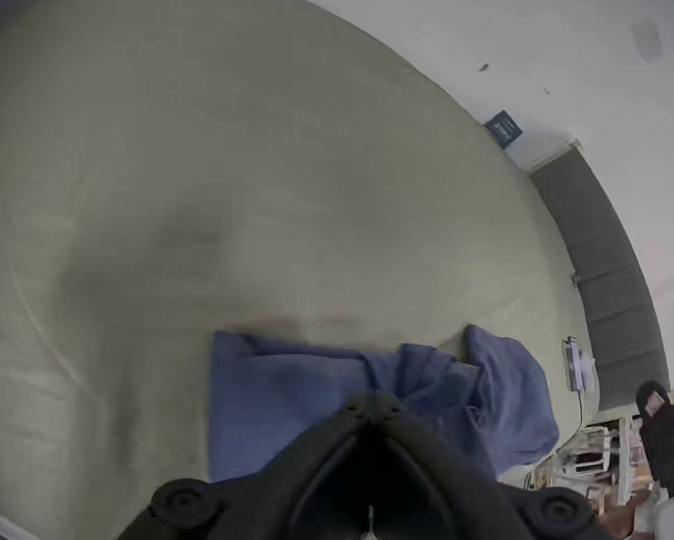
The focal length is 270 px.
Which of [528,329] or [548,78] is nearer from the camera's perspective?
[528,329]

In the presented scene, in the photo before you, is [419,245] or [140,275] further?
[419,245]

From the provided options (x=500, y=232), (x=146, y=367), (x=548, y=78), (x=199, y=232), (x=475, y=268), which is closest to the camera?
(x=146, y=367)

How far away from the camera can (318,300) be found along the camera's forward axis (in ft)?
0.679

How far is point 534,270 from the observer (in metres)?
0.530

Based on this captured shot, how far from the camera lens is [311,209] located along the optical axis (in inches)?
9.32

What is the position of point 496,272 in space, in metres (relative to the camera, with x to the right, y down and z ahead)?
(0.265, 0.003, 0.400)

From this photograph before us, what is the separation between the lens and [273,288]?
191mm

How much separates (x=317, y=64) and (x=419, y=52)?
68.7 cm

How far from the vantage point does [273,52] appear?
11.93 inches

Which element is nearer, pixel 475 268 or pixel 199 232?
pixel 199 232

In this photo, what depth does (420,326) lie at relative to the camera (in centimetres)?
25.6

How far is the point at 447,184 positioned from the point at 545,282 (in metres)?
0.414

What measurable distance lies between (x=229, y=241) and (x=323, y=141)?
0.540ft

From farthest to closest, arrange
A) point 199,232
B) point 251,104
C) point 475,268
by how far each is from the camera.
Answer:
point 475,268 → point 251,104 → point 199,232

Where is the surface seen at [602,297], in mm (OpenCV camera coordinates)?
(917, 91, 635)

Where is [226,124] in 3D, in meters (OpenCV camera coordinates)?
(-0.106, -0.133, 0.219)

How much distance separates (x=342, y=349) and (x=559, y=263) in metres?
0.898

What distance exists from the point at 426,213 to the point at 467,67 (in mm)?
884

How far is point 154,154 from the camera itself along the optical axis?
17.3cm

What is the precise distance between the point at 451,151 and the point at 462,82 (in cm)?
62.9

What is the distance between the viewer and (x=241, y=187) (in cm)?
20.7

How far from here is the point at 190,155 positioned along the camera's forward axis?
0.624ft
